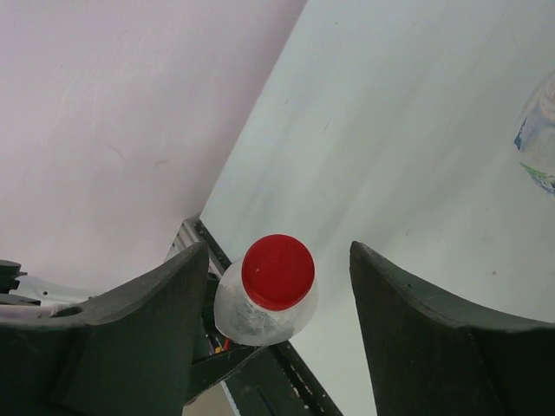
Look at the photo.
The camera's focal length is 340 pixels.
1. Reading the photo as a north-up map, which of the red cap @ (277, 272) or the blue-green-labelled bottle @ (539, 130) would you reach first when walking in from its southern edge?
the red cap
2. Trimming the picture strip by strip from its top, does the red cap @ (277, 272) survive longer than the blue-green-labelled bottle @ (539, 130)?
yes
3. Suppose someone nudged the blue-green-labelled bottle @ (539, 130) farther from the gripper. In the camera's view, would it shift right or left?
right
4. If the next step is backing off from the blue-green-labelled bottle @ (539, 130), which way, right or left in the camera image, should the gripper head?
left
